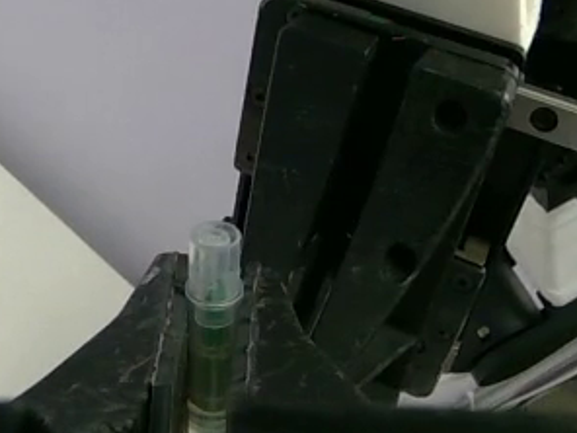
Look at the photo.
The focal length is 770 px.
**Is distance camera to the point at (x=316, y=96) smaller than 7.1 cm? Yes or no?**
no

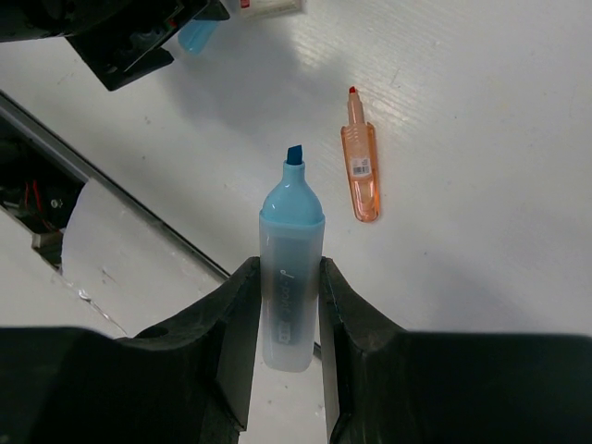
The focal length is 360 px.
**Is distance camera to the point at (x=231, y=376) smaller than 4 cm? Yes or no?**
no

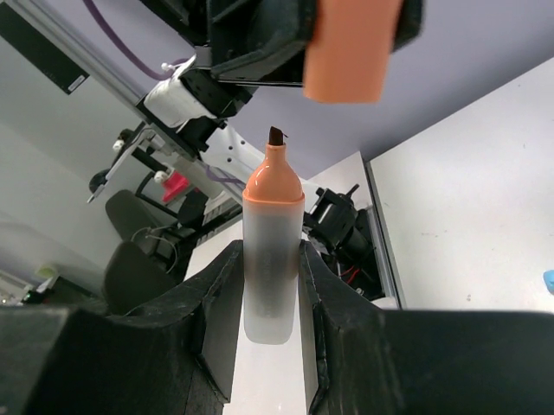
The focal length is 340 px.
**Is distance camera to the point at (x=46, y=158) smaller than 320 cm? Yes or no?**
yes

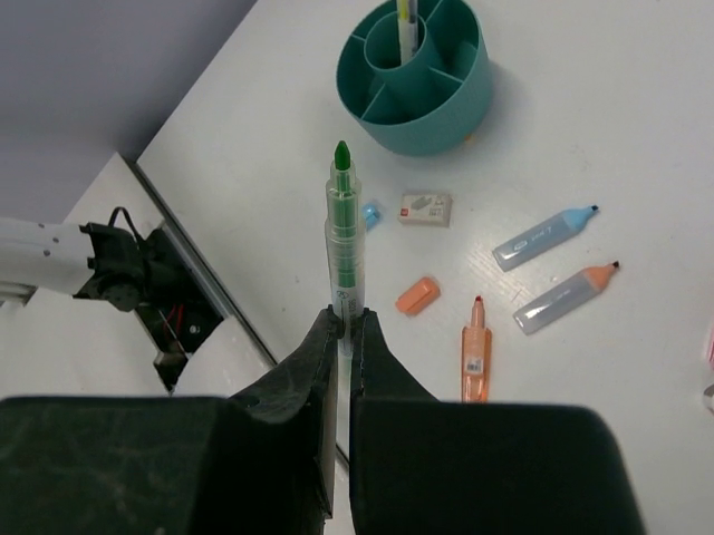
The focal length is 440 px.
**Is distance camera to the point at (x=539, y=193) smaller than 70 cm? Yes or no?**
yes

